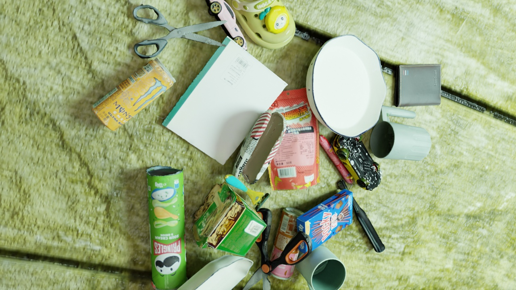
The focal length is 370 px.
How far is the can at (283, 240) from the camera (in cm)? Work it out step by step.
Edge pixels: (291, 207), (280, 279)
Actual span ≈ 16.0 cm
Apparent span = √((291 - 280)² + (279 - 207)²) = 73 px
Depth = focal length · actual span / apparent span = 370 · 16.0 / 73 = 81.1 cm
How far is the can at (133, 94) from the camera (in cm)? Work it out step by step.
Edge pixels: (100, 120), (166, 68)
Actual span ≈ 15.1 cm
Apparent span = √((166 - 100)² + (120 - 68)²) = 84 px
Depth = focal length · actual span / apparent span = 370 · 15.1 / 84 = 66.5 cm
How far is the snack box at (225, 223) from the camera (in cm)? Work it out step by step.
Edge pixels: (238, 194), (200, 247)
Actual span ≈ 13.0 cm
Apparent span = √((238 - 200)² + (247 - 194)²) = 65 px
Depth = focal length · actual span / apparent span = 370 · 13.0 / 65 = 74.0 cm
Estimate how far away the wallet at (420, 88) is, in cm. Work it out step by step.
Edge pixels: (395, 86), (440, 85)
Actual span ≈ 10.4 cm
Apparent span = √((440 - 395)² + (86 - 85)²) = 45 px
Depth = focal length · actual span / apparent span = 370 · 10.4 / 45 = 85.5 cm
